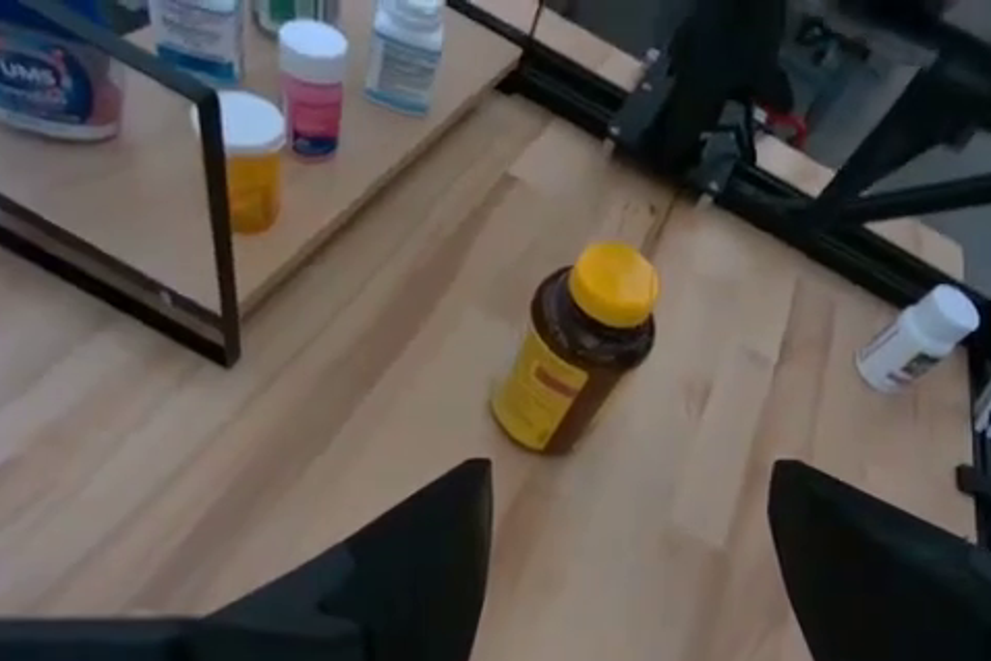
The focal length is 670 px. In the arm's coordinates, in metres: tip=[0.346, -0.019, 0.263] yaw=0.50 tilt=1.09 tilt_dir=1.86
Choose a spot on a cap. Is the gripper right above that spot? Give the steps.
Cap: at (612, 276)
Spot straight below the gripper: below the picture
Offset right in the picture ~ 0.054 m
Offset up in the picture ~ 0.204 m
Picture right, in the arm's axes = (cos(yaw), sin(yaw)) = (cos(0.50), sin(0.50)) = (0.878, 0.479)
Picture up, in the arm's axes = (-sin(yaw), cos(yaw)) = (-0.479, 0.878)
Move = offset right * picture right + offset up * picture up = 0.054 * (0.878, 0.479) + 0.204 * (-0.479, 0.878) = (-0.050, 0.205) m
New position = tip + move = (0.346, -0.019) + (-0.050, 0.205) = (0.296, 0.186) m
Length of the move = sqrt((-0.050)**2 + 0.205**2) = 0.211 m
Lined up (within 0.02 m)? 0.211 >= 0.02, so no
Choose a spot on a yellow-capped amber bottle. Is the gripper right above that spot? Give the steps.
Yellow-capped amber bottle: at (585, 345)
Spot straight below the gripper: below the picture
Offset right in the picture ~ 0.051 m
Offset up in the picture ~ 0.181 m
Picture right, in the arm's axes = (cos(yaw), sin(yaw)) = (cos(0.50), sin(0.50)) = (0.878, 0.479)
Picture up, in the arm's axes = (-sin(yaw), cos(yaw)) = (-0.479, 0.878)
Move = offset right * picture right + offset up * picture up = 0.051 * (0.878, 0.479) + 0.181 * (-0.479, 0.878) = (-0.042, 0.183) m
New position = tip + move = (0.346, -0.019) + (-0.042, 0.183) = (0.304, 0.164) m
Length of the move = sqrt((-0.042)**2 + 0.183**2) = 0.188 m
Lined up (within 0.02 m)? 0.188 >= 0.02, so no
